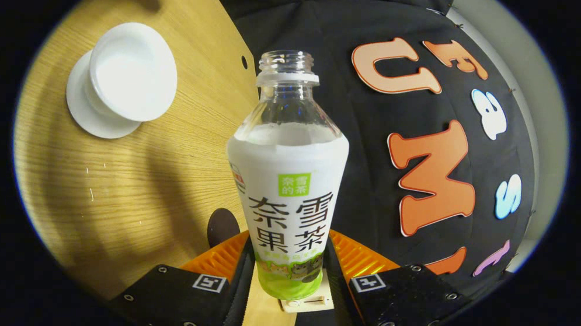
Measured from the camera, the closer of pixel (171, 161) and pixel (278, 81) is pixel (278, 81).
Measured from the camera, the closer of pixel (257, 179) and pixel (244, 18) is pixel (257, 179).
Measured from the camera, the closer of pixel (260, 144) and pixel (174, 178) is pixel (260, 144).
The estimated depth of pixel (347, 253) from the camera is 10.2 cm.
